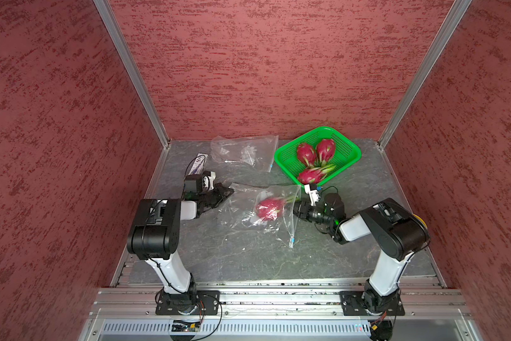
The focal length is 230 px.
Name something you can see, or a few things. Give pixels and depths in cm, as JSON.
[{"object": "green plastic basket", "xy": [347, 152], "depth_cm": 113.0}, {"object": "aluminium rail frame", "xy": [258, 299], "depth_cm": 77.2}]
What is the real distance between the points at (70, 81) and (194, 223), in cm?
62.2
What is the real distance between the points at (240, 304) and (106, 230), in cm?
53.7
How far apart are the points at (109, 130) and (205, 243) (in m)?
0.548
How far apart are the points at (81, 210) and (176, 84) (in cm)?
61.1
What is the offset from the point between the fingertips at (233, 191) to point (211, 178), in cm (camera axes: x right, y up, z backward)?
-8.4, 5.6, 4.0
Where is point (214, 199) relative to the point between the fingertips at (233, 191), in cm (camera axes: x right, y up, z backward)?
-5.9, -1.9, 10.2
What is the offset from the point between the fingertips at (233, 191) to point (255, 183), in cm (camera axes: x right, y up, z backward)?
9.2, 2.4, -9.3
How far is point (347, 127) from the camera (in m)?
1.188
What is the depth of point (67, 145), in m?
0.647
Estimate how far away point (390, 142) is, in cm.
122.1
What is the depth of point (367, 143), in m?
1.240
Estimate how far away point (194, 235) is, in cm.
90.6
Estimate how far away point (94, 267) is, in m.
0.757
